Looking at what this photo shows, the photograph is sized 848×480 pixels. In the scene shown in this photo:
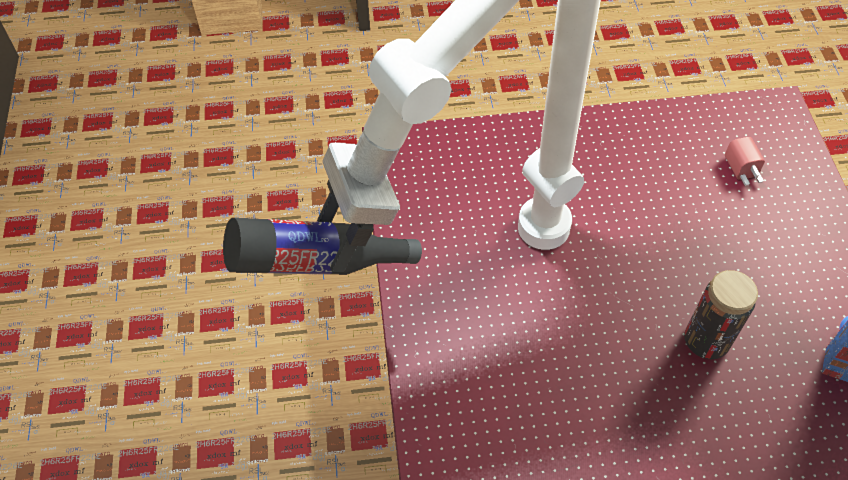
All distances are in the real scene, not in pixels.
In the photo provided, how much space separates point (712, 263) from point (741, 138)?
0.212 meters

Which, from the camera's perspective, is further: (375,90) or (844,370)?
(375,90)

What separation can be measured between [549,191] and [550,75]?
0.625ft

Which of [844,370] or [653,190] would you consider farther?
[653,190]

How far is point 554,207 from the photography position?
1.237 metres

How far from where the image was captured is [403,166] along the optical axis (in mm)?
1387

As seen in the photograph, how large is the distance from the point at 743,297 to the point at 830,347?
0.186 metres

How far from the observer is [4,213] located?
215.5 centimetres

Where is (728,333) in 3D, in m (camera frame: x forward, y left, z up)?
(1.133, -0.384, -0.118)

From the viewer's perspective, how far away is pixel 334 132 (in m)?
2.291

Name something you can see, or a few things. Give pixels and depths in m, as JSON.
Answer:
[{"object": "charger", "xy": [745, 159], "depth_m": 1.335}, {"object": "jar", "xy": [721, 314], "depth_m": 1.104}]

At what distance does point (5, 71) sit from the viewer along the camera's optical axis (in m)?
2.338

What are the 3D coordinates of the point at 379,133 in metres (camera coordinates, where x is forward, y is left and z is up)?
(0.903, 0.045, 0.107)

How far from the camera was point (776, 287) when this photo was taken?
1.261 m

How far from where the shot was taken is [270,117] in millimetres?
2321

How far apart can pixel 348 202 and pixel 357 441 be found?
1008 mm

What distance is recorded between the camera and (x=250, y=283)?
2041 millimetres

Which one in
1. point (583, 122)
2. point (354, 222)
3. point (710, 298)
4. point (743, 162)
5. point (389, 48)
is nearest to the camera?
point (389, 48)
